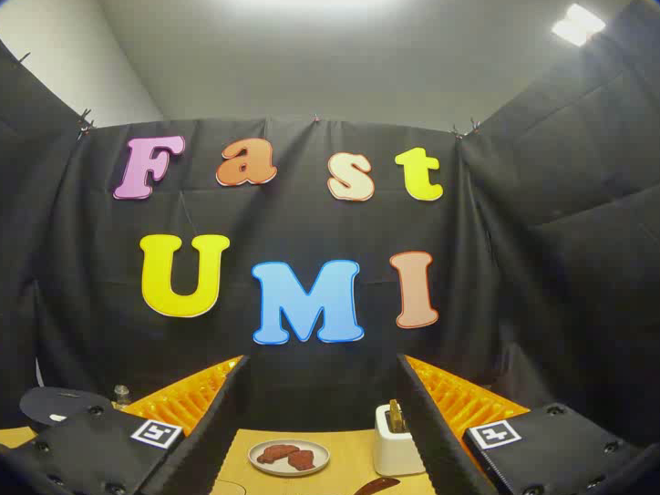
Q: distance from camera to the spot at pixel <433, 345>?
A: roughly 909 millimetres
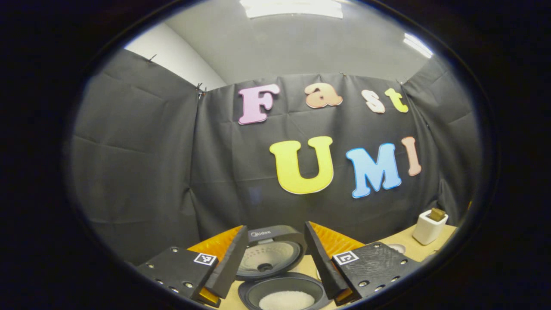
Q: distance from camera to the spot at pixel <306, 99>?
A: roughly 880 millimetres
